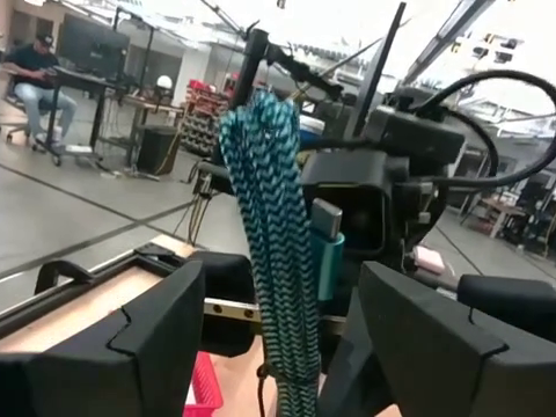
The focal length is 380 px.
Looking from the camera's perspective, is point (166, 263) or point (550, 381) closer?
point (550, 381)

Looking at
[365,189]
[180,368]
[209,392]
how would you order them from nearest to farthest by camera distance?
[180,368] → [365,189] → [209,392]

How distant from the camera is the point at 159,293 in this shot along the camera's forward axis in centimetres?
8.0

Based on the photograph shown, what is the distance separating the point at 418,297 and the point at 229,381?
48.7cm

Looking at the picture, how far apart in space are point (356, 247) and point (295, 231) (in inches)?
3.44

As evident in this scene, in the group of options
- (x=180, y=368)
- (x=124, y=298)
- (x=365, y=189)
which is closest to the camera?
(x=180, y=368)

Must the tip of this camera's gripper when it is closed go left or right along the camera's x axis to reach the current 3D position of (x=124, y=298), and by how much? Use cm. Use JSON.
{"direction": "left", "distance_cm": 25.0}

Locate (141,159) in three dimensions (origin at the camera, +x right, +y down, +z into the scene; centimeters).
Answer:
(-161.4, -58.2, 433.3)

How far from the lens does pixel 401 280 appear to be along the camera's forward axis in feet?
0.30

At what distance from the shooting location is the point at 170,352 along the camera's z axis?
0.07m

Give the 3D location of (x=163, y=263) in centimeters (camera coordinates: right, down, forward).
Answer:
(-22.3, 10.7, 71.5)

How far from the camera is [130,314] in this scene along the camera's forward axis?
0.07 metres

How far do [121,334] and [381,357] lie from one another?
0.06 m

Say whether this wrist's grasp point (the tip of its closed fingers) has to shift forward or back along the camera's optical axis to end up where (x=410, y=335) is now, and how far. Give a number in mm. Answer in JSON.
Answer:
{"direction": "back", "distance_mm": 30}

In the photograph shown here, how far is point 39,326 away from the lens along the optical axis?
45.8cm

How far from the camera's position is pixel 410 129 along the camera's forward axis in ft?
0.75

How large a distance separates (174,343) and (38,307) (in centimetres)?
51.3

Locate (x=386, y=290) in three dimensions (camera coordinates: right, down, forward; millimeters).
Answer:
(25, 19, 90)

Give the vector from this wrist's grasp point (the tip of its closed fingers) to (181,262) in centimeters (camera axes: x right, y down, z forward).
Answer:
(-19.9, 8.9, 63.9)

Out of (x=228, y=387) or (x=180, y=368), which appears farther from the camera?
(x=228, y=387)

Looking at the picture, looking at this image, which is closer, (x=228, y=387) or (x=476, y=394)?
(x=476, y=394)

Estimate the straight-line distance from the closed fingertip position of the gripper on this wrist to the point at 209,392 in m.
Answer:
0.37

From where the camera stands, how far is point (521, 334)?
6.7cm

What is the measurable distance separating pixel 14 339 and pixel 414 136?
48.4 cm

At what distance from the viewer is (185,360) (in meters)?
0.08

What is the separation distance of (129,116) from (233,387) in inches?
175.17

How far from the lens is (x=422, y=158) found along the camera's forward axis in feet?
0.76
